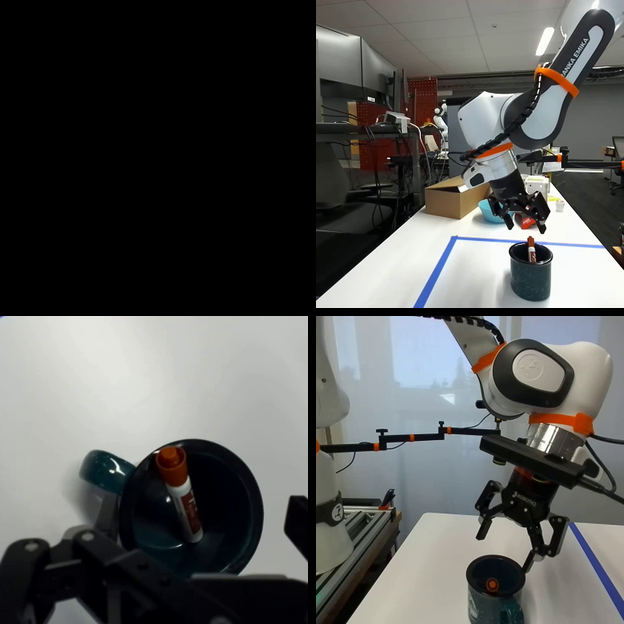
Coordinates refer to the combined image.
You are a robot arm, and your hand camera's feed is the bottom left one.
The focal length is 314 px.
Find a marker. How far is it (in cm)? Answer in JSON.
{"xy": [185, 499], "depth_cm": 21.8}
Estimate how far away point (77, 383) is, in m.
0.282
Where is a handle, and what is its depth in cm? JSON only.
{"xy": [105, 470], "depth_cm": 21.7}
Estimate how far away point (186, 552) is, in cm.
27.0
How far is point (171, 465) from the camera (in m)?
0.186
